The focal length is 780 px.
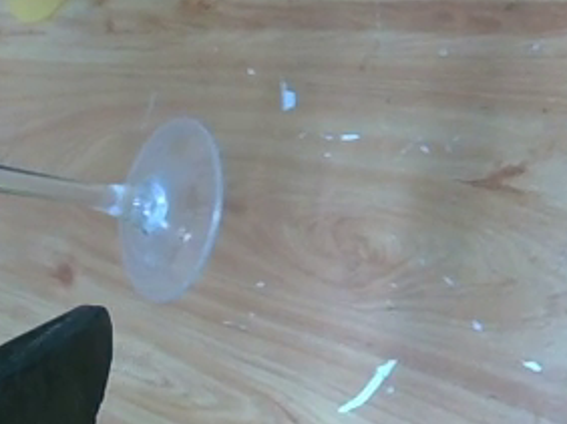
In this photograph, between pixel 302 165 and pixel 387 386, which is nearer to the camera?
pixel 387 386

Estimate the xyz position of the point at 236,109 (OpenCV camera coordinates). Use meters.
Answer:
(-0.022, -0.049, 0.384)

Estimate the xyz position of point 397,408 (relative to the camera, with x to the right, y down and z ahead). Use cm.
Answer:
(4.5, 7.8, 30.6)

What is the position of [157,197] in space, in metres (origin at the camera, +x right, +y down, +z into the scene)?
(-0.062, -0.007, 0.406)

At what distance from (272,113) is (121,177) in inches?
4.14

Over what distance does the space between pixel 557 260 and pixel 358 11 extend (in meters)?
0.144

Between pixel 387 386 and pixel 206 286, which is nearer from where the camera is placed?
pixel 387 386

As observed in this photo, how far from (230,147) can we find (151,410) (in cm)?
13.5

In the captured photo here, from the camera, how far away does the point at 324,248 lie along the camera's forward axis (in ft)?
1.114

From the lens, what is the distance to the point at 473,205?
0.974ft

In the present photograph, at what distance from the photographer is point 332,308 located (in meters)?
0.332

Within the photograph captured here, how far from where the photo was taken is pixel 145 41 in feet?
1.422

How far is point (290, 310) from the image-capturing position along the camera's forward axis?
13.63 inches

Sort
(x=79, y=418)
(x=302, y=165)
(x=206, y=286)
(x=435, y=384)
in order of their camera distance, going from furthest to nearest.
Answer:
(x=206, y=286), (x=302, y=165), (x=435, y=384), (x=79, y=418)

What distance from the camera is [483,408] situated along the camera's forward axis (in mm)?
283

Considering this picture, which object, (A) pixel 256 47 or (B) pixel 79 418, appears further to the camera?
(A) pixel 256 47

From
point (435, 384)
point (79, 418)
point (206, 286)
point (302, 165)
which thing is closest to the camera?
point (79, 418)

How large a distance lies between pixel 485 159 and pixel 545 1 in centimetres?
6.4

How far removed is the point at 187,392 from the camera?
1.242 ft

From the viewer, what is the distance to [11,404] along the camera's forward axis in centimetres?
11.3

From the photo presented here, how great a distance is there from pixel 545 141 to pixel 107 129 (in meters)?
0.253

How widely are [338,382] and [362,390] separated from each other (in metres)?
0.013

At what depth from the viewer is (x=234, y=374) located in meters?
0.362
